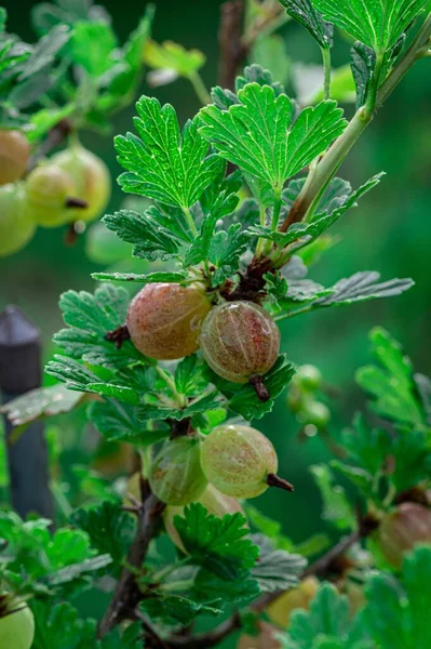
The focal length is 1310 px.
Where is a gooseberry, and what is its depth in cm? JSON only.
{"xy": [240, 343], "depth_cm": 32.2}
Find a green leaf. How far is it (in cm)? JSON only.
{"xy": [270, 133], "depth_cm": 31.6}
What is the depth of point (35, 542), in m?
0.401
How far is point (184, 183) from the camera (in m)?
0.330
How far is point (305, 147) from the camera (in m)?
0.318
